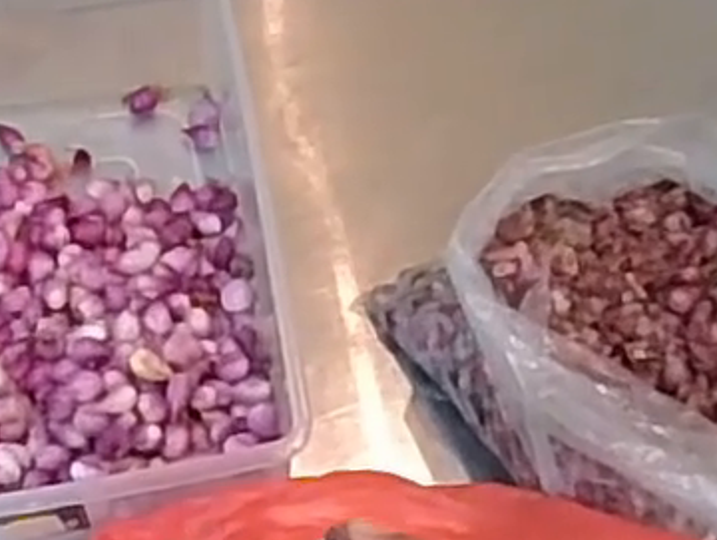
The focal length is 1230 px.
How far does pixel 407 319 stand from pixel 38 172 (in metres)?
0.268

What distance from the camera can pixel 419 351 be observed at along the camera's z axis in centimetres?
73.3

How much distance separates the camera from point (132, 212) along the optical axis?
78.5 centimetres

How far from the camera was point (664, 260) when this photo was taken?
72.7 cm

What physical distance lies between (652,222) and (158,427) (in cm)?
31.1

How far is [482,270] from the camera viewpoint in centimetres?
68.5

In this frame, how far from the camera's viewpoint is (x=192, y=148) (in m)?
0.835

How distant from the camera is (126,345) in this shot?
0.689 m

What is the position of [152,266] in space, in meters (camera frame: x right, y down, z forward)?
(-0.124, -0.002, 0.733)

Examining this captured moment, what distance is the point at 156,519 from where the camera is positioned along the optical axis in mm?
566

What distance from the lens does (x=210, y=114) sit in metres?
0.839

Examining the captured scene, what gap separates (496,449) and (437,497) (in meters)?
0.093

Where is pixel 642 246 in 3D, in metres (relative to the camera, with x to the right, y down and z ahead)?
(0.164, -0.015, 0.730)

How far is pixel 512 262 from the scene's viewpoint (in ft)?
2.308

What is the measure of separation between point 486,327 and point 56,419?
0.238m

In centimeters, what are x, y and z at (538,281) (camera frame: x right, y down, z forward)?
(10.1, 0.6, 70.4)
